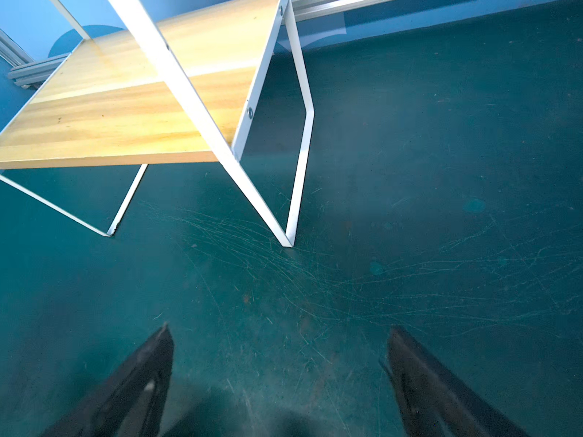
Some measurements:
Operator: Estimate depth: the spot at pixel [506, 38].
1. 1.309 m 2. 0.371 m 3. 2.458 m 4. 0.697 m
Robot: 2. 0.371 m
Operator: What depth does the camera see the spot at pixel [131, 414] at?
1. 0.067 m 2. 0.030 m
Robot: 1. 0.067 m
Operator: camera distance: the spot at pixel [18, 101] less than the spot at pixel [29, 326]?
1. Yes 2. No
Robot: 2. No
